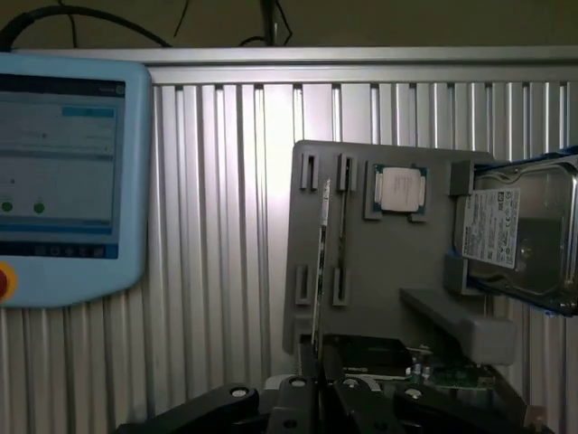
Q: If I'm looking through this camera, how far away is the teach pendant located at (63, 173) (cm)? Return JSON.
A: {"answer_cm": 32.5}
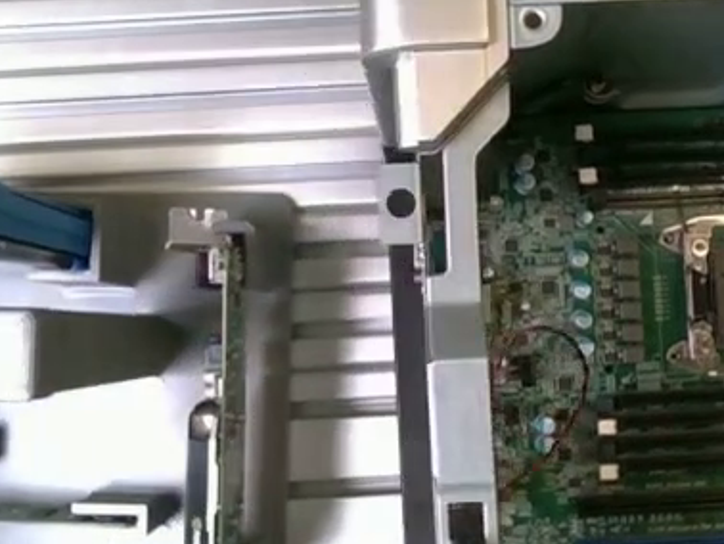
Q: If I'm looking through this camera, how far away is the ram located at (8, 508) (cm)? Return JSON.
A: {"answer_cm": 37.9}
